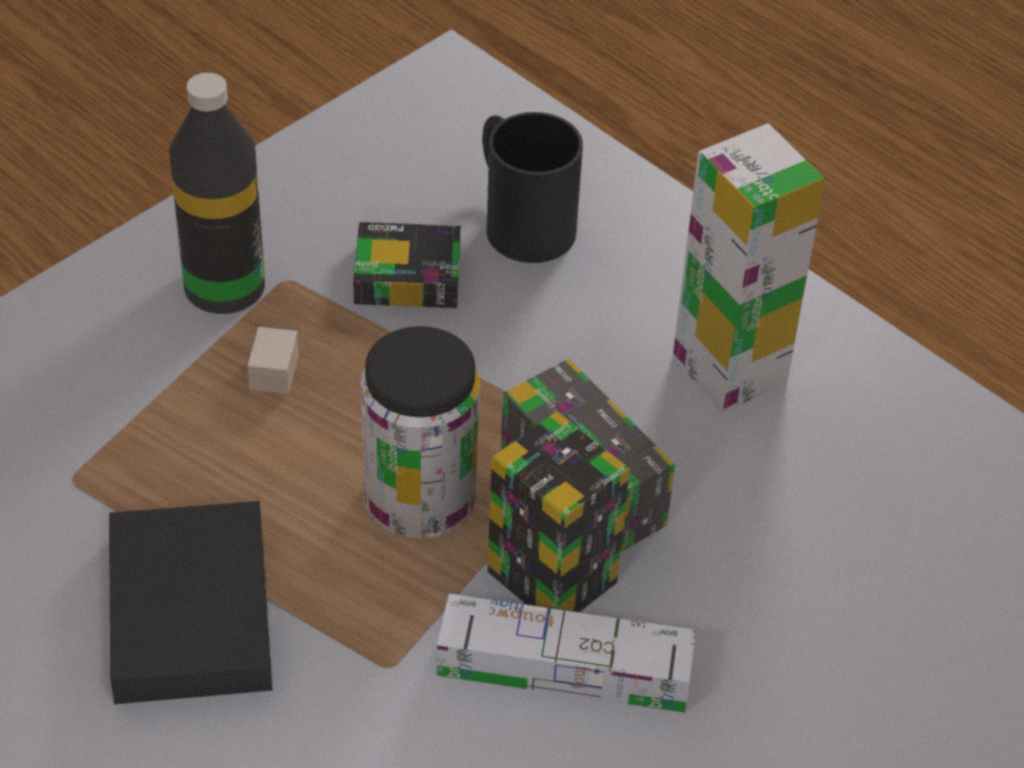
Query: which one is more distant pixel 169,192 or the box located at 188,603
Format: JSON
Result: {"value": "pixel 169,192"}
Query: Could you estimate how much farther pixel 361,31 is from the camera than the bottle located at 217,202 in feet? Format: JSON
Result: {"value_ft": 4.9}
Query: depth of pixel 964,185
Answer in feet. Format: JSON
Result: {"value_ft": 10.0}
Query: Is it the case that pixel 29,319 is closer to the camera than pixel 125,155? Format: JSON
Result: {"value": true}
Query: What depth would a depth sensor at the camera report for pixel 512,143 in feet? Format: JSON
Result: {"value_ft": 6.1}
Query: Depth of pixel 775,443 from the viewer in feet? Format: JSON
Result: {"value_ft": 5.7}
